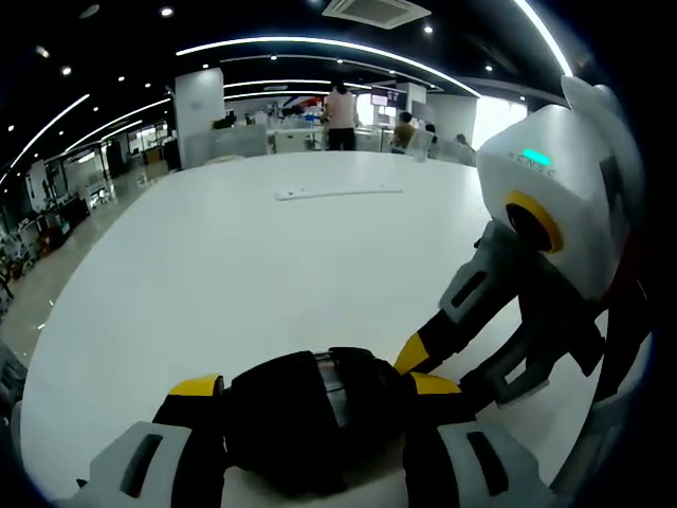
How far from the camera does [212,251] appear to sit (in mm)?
276

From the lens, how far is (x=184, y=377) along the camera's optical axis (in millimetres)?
138

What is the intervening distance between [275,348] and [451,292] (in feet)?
0.450

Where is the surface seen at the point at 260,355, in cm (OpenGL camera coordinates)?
(-5.0, -6.9, -16.3)

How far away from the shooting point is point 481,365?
0.315 ft

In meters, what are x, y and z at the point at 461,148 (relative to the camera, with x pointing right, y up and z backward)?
(2.242, 1.941, -2.769)

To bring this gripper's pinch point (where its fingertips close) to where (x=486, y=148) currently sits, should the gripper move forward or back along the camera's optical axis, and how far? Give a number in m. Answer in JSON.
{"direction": "back", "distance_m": 0.057}

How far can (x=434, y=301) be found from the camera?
0.214 metres

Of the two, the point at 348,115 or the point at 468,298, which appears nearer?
the point at 468,298

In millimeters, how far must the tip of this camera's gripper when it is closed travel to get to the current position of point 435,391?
59

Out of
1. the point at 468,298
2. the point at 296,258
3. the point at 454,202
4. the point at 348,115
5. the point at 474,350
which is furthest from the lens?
the point at 348,115

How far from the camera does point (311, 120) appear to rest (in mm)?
4375

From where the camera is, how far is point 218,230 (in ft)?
1.064

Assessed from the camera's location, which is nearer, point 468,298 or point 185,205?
point 468,298

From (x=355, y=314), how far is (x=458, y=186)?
691mm

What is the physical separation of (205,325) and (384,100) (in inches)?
154.33

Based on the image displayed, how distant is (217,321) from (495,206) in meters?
0.219

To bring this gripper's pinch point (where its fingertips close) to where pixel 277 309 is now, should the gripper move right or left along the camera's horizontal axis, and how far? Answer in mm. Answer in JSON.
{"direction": "left", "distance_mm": 47}

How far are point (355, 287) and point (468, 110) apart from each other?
625.2 cm

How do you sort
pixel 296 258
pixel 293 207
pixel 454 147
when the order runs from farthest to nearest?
pixel 454 147, pixel 293 207, pixel 296 258

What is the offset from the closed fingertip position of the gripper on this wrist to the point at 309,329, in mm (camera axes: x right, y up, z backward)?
(-16, 6, -71)

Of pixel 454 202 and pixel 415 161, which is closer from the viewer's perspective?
pixel 454 202

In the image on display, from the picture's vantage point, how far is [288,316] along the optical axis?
19.7cm

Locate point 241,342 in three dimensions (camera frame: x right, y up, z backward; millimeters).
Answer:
(-69, -62, -171)

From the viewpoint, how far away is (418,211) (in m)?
0.405

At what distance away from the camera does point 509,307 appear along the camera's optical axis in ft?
0.663

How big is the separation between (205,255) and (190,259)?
0.022m
